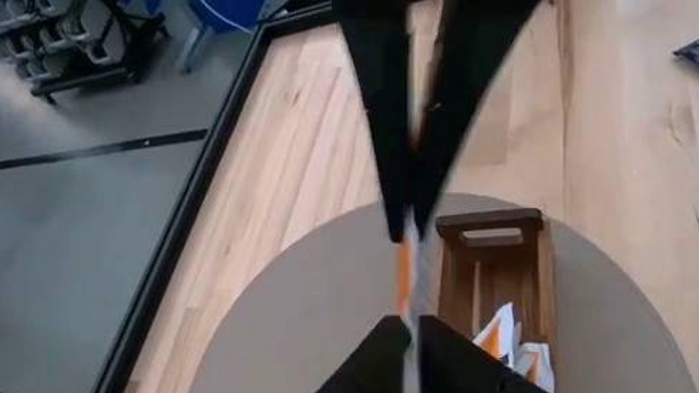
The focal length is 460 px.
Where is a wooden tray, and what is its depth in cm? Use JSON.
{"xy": [497, 242], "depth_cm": 32.6}
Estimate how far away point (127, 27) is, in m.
2.63
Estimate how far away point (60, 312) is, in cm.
193.6
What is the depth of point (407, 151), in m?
0.11
